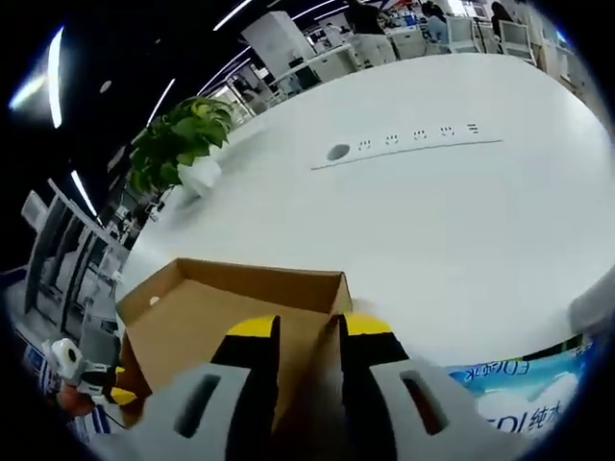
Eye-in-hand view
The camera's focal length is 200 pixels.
**Question:** Please identify which of point (392,201) and point (252,166) is nearest the camera.
**Answer:** Point (392,201)

**Question:** Let me know the depth of point (449,311).
**Answer:** 11.5 centimetres

**Question:** distance camera point (240,177)
**Answer:** 47.3 centimetres

